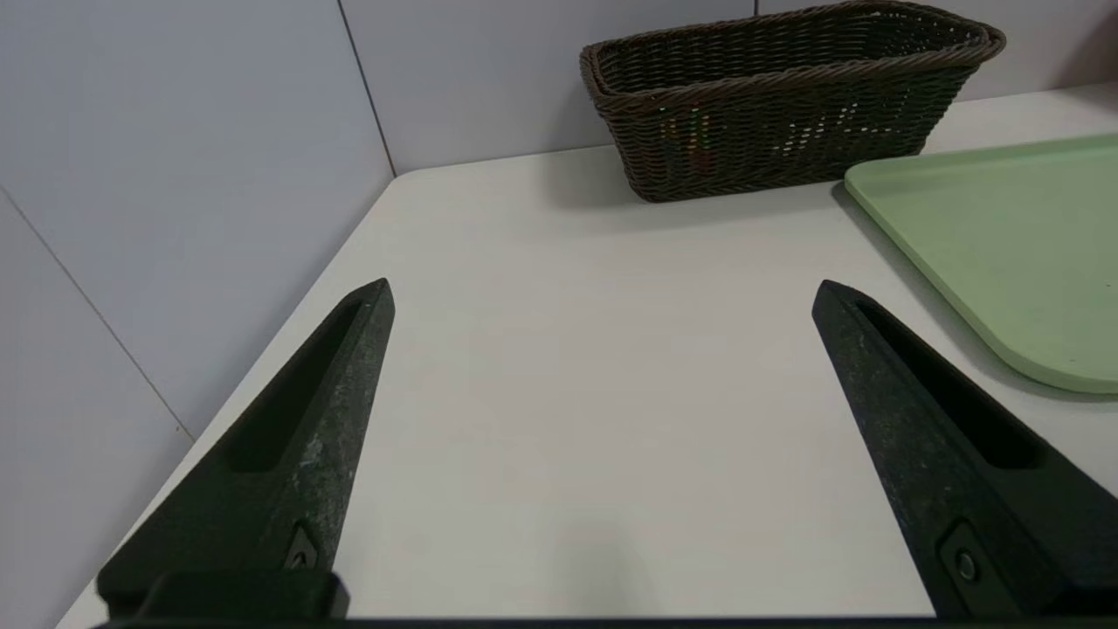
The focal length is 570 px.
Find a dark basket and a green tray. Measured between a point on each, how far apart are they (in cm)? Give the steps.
Dark basket: pixel (751, 103), depth ≈ 39.7 cm
Green tray: pixel (999, 215), depth ≈ 37.8 cm
Difference across the image ≈ 18.2 cm
Depth difference = 39.7 - 37.8 = 1.9 cm
Straight-line distance = √(difference across the image² + depth difference²) = √(18.2² + 1.9²) = 18.3 cm
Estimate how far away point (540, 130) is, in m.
0.611
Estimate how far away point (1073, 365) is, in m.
0.267
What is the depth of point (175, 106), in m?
0.339
